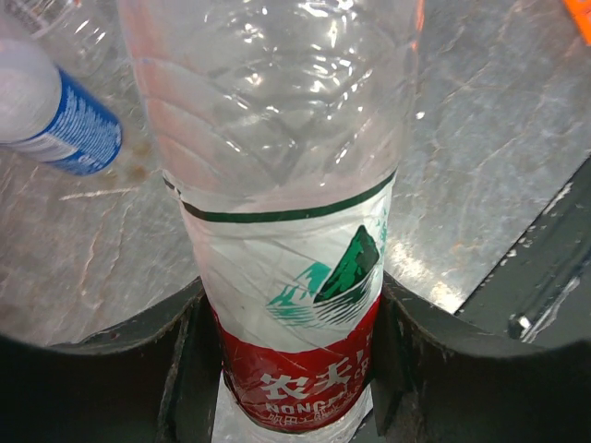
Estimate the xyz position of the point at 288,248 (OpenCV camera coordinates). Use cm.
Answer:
(-0.2, 0.5, 6.8)

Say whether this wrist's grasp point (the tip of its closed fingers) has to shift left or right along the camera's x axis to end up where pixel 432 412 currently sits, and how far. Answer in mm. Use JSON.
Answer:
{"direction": "right", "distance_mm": 29}

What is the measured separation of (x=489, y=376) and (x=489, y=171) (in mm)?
343

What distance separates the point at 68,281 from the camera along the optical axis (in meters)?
0.316

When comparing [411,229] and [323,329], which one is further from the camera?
[411,229]

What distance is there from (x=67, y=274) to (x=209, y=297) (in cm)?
29.2

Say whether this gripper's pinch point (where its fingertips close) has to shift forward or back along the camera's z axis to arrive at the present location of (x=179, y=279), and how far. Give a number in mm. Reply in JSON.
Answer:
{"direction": "forward", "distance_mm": 173}

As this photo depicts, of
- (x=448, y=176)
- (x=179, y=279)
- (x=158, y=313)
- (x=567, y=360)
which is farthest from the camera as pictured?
(x=448, y=176)

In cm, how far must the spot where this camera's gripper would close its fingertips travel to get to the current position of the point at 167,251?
21.0

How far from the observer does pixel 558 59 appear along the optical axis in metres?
0.366

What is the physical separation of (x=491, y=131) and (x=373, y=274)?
0.335 meters

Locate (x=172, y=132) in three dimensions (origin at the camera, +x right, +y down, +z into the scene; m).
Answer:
(-0.022, -0.015, 0.061)

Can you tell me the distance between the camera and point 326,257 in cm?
7.0

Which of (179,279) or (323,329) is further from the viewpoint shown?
(179,279)

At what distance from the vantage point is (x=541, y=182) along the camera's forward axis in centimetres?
35.2

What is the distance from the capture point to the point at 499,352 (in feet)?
0.214

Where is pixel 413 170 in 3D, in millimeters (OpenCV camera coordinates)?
(107, -50, 345)

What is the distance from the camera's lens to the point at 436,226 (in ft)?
1.118

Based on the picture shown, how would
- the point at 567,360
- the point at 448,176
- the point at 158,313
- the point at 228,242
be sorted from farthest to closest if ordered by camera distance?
the point at 448,176, the point at 158,313, the point at 228,242, the point at 567,360

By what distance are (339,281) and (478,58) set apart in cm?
37.7

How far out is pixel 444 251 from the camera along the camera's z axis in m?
0.339

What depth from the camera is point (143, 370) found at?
0.206 ft

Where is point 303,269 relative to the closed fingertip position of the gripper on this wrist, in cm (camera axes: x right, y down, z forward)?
(0.2, -1.0, -7.9)

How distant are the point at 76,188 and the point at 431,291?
0.338 metres

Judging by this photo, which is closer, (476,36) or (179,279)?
(179,279)

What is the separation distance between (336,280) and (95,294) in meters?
0.311

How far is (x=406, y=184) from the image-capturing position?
1.125 feet
